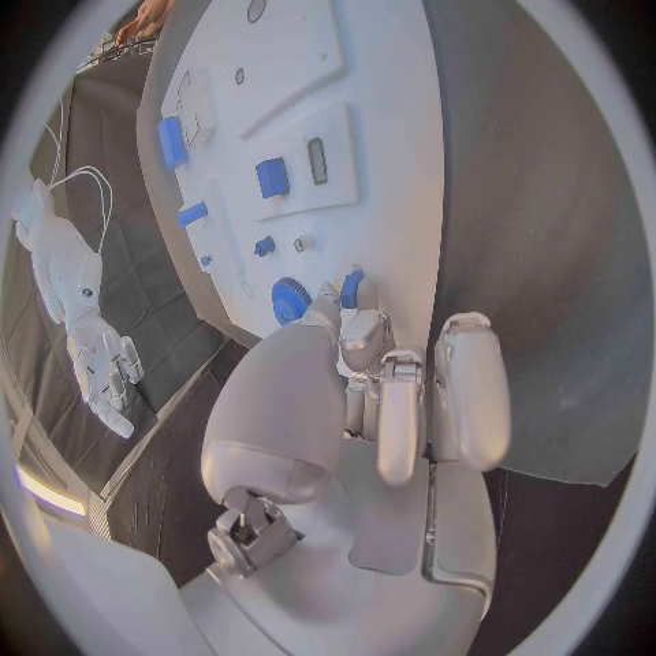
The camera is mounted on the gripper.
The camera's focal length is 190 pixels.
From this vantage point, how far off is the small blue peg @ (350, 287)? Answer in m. 0.129 metres
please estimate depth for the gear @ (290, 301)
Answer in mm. 189 millimetres
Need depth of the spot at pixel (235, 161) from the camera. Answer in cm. 14.3 centimetres
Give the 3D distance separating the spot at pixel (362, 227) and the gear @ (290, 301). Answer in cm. 10.0 centimetres
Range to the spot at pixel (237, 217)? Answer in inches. 7.4 inches
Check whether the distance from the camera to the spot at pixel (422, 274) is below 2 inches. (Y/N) N
